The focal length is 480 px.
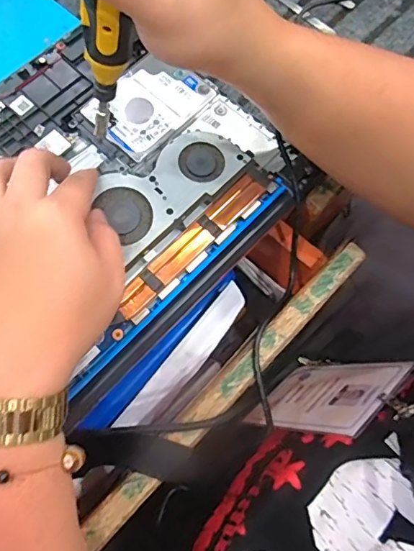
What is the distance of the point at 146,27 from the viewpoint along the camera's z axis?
0.225 m

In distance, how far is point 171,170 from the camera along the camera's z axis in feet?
1.182

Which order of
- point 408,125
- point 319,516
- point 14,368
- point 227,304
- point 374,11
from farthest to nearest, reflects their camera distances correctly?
point 374,11 > point 227,304 > point 319,516 > point 408,125 > point 14,368

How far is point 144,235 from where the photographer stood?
34.4 cm

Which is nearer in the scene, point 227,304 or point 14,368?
point 14,368

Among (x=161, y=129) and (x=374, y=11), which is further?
(x=374, y=11)

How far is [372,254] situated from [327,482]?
0.289 meters

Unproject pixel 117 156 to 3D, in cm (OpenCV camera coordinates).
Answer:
(-7.1, -9.5, 36.3)

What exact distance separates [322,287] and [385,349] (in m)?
0.197

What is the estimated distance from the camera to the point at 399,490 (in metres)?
0.338

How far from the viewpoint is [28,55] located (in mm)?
407

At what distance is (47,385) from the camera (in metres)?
0.236

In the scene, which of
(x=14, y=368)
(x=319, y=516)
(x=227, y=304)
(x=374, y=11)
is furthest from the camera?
(x=374, y=11)

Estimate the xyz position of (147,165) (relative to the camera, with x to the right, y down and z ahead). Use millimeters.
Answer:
(-47, -87, 364)

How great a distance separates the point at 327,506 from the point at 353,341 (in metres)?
0.221

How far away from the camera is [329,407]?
17.07 inches

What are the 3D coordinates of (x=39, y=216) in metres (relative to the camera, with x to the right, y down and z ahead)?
(-0.092, -0.033, 0.251)

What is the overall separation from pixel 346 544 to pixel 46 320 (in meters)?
0.231

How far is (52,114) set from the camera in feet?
1.224

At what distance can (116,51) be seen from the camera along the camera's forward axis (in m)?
0.264

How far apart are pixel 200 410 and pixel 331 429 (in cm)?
11.6

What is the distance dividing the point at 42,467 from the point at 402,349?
15.86 inches

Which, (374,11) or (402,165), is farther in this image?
(374,11)
